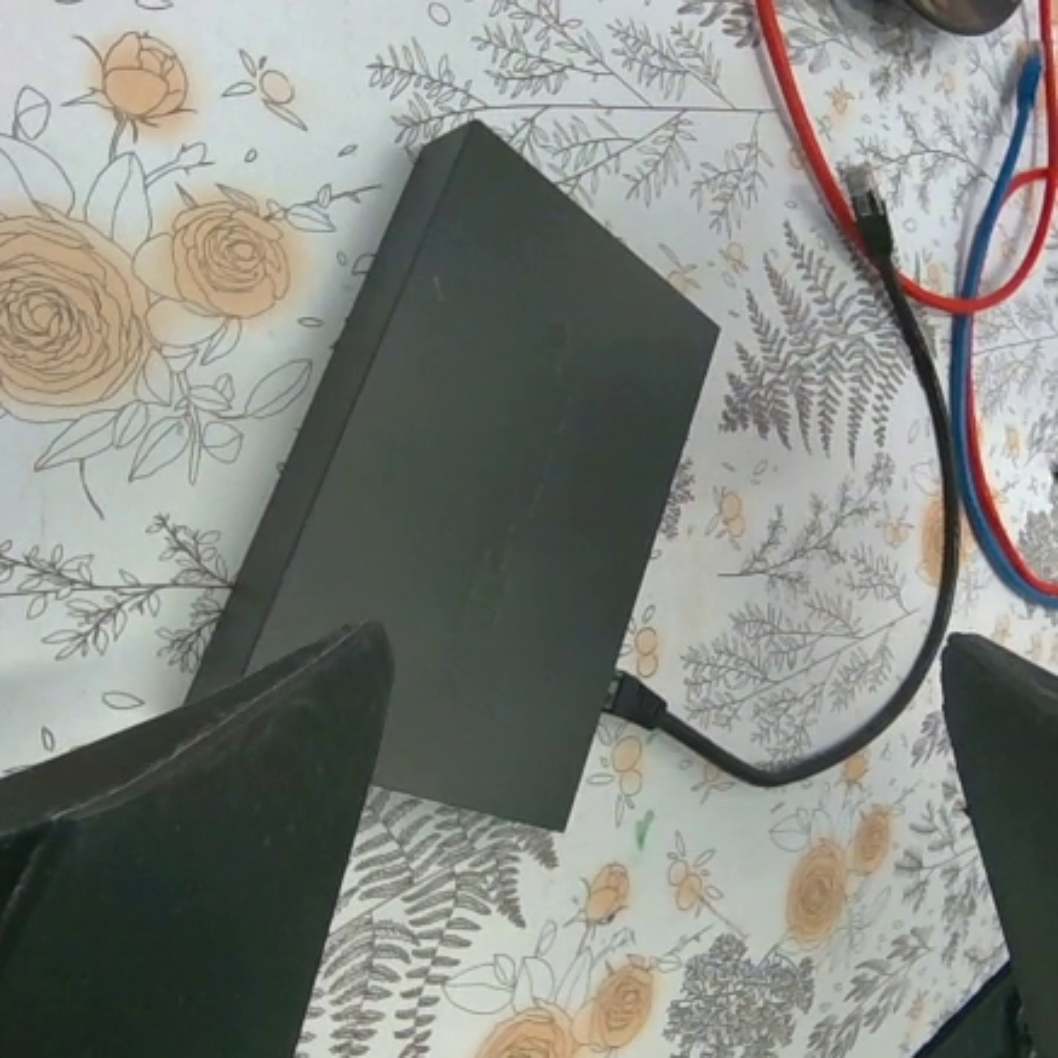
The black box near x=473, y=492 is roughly 100 mm across.
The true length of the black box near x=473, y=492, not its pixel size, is 146 mm.
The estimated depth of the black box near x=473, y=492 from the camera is 234 mm.
